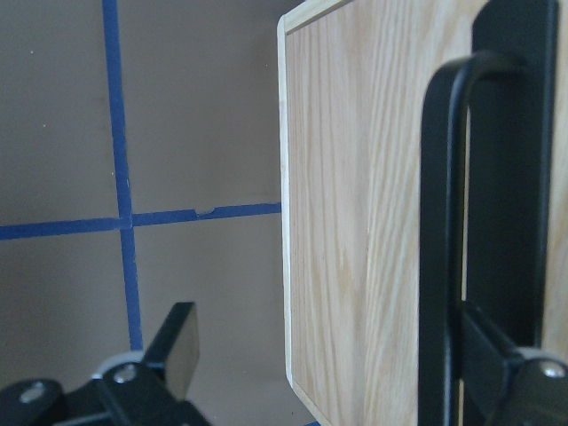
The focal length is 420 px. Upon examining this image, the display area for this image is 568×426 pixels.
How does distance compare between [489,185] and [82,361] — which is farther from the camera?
[82,361]

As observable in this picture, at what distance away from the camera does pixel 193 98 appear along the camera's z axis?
32.2cm

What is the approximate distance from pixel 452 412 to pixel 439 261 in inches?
1.98

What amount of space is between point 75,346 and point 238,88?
0.238m

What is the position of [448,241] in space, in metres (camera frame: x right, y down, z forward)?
(0.051, 0.010, 0.134)

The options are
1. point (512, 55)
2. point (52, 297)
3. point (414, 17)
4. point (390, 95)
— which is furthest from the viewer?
point (52, 297)

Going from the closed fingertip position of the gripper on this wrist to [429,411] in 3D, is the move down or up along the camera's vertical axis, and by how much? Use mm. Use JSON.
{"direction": "down", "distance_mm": 30}

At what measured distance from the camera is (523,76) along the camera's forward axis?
14.1 centimetres

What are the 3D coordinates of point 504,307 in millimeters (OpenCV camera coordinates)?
(77, 35, 149)

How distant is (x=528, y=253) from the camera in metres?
0.142

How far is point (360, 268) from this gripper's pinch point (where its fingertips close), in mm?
108

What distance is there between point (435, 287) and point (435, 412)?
4.3 cm

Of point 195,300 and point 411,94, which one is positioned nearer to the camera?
point 411,94

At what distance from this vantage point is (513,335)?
0.147 m

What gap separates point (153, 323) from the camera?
339 millimetres

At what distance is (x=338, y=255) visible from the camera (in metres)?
0.285

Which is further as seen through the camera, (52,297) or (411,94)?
(52,297)

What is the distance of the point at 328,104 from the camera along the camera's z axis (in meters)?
0.278

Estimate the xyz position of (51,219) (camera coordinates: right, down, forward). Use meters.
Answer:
(-0.171, 0.006, 0.296)

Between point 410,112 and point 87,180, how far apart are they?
229 mm

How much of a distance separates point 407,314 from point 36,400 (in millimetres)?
182

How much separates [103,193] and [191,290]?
10.5 cm

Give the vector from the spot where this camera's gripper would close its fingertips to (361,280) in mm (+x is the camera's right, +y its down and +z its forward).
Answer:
(33, 5, 104)

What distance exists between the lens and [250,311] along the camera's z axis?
0.374m

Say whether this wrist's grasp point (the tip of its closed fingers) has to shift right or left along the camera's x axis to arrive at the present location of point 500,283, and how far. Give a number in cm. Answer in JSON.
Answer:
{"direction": "right", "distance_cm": 6.4}

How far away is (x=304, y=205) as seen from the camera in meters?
0.326

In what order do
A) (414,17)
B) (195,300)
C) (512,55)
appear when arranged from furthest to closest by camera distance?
(195,300) > (414,17) > (512,55)
